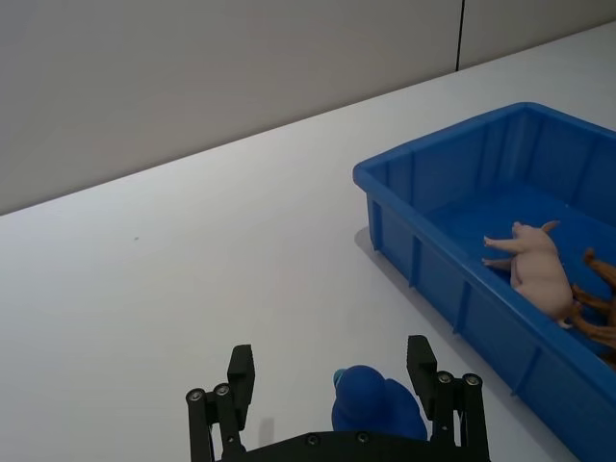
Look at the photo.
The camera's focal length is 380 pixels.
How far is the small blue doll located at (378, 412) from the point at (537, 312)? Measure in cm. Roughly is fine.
Approximately 8 cm.

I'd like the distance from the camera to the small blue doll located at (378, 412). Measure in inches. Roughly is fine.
Roughly 7 in from the viewpoint.

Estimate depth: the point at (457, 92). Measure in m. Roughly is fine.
Somewhere near 0.52 m.

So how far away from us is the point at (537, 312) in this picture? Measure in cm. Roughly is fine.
Roughly 17 cm.

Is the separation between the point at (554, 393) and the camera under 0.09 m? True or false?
false

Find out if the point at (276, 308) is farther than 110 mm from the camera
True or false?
true

